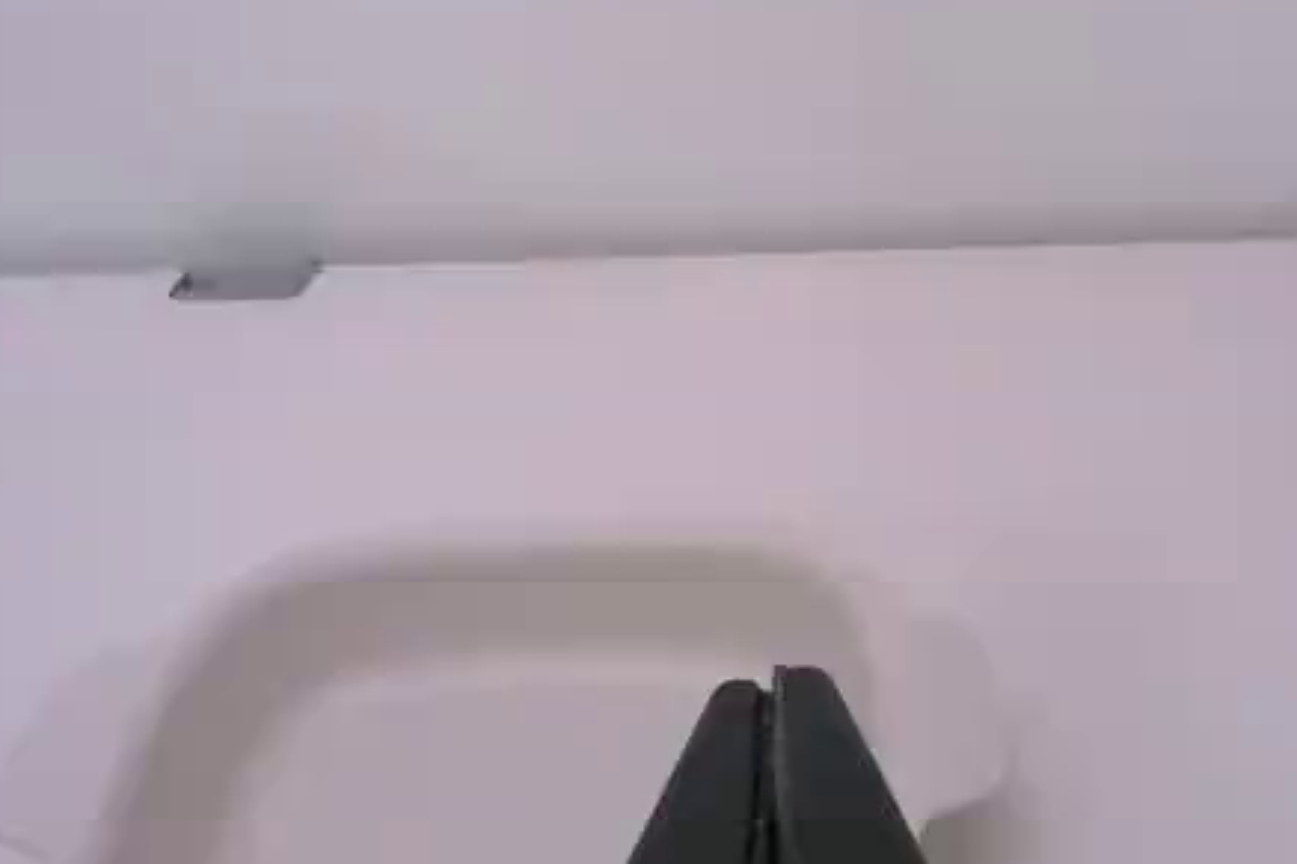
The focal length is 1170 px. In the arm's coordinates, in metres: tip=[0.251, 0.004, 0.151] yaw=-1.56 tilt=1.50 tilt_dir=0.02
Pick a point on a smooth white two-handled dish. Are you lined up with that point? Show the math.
Smooth white two-handled dish: at (108, 773)
Spot straight below the gripper: below the image
Offset right in the image ≈ -0.159 m
Offset up in the image ≈ 0.114 m
Image right, in the arm's axes = (cos(yaw), sin(yaw)) = (cos(-1.56), sin(-1.56)) = (0.011, -1.000)
Image up, in the arm's axes = (-sin(yaw), cos(yaw)) = (1.000, 0.011)
Move = offset right × image right + offset up × image up = -0.159 × (0.011, -1.000) + 0.114 × (1.000, 0.011) = (0.112, 0.160) m
Target = tip + move = (0.251, 0.004) + (0.112, 0.160) = (0.363, 0.164) m
Distance to move = √(0.112² + 0.160²) = 0.195 m
Lined up (within 0.02 m)? 0.195 ≥ 0.02, so no
